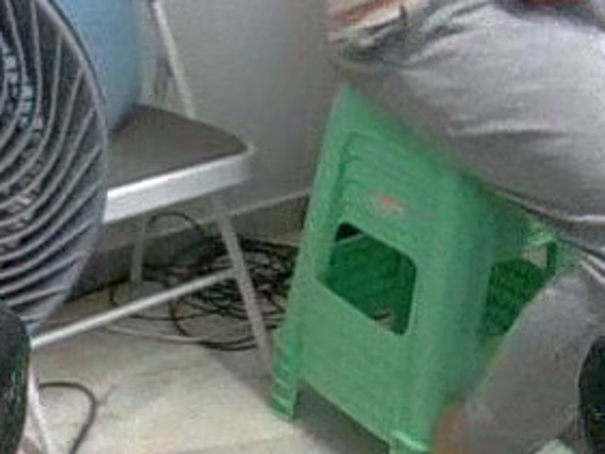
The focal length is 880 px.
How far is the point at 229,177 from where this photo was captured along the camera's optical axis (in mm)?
1166

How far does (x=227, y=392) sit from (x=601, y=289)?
678mm

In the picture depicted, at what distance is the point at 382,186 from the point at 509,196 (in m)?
0.197

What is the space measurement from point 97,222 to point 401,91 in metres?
0.481

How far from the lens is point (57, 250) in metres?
0.502

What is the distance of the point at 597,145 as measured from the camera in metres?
0.800

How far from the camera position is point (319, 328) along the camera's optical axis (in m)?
1.169

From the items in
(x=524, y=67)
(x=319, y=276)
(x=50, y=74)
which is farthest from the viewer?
(x=319, y=276)

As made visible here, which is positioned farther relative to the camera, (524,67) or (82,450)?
(82,450)

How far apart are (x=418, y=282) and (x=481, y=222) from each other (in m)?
0.106

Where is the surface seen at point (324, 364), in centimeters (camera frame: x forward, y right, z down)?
(117.2, 2.8, 18.7)

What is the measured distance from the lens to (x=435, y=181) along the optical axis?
993 mm

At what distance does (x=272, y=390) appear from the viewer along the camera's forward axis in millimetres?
1340

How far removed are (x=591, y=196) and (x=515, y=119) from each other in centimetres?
9.8

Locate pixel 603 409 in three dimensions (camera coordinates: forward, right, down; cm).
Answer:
(10.0, 3.4, 2.1)

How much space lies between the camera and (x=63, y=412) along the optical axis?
126.8 centimetres

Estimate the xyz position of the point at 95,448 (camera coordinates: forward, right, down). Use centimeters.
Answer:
(120.7, -29.3, 31.4)

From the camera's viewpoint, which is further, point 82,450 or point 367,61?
point 82,450

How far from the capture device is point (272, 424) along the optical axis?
1.270 m

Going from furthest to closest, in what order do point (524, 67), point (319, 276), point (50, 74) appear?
1. point (319, 276)
2. point (524, 67)
3. point (50, 74)

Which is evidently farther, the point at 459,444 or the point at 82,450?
the point at 82,450

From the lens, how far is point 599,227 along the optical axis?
0.812 meters

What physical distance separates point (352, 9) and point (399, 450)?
526 mm
